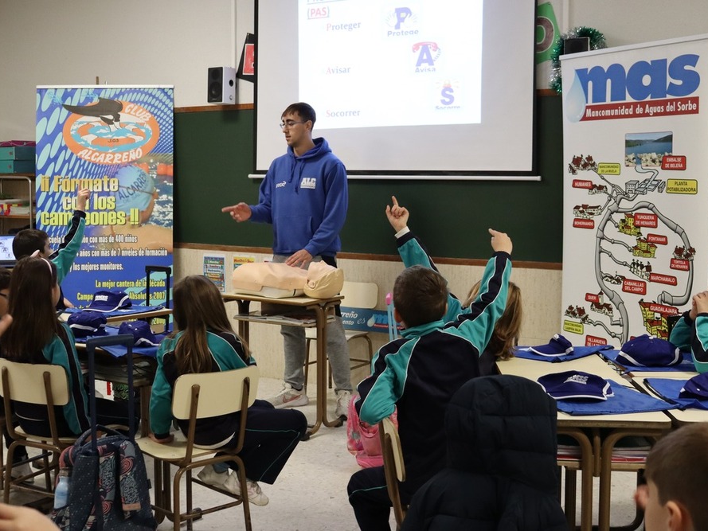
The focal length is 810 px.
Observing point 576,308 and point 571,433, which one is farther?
point 576,308

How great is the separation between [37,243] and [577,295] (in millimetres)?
3016

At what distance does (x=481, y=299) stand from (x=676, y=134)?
2.10m

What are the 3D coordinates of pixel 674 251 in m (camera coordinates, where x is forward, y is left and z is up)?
(4.33, -1.73, 0.07)

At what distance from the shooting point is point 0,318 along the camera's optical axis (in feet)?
11.1

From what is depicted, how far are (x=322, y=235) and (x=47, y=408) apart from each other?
2.20 meters

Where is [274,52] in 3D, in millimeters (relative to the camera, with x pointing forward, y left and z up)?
(5935, 583, 1557)

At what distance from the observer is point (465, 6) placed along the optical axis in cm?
515

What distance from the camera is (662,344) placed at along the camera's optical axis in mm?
3075

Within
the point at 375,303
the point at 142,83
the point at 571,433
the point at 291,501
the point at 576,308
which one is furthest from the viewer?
the point at 142,83

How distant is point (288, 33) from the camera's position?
5.86m

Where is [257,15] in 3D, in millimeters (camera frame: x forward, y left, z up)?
(6007, 714, 1852)

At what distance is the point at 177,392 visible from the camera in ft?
9.59

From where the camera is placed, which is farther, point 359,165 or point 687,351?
point 359,165

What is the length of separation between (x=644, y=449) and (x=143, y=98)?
5009 millimetres

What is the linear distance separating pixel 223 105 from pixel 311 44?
95 centimetres

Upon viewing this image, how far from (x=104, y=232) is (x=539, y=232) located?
134 inches

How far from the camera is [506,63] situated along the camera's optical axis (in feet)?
16.6

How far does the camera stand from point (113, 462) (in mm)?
2746

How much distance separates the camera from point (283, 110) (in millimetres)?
5949

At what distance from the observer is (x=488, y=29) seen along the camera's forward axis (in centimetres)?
509

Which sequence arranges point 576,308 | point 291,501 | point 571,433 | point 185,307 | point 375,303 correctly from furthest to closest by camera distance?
point 375,303, point 576,308, point 291,501, point 185,307, point 571,433

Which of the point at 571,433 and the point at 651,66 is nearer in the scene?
the point at 571,433
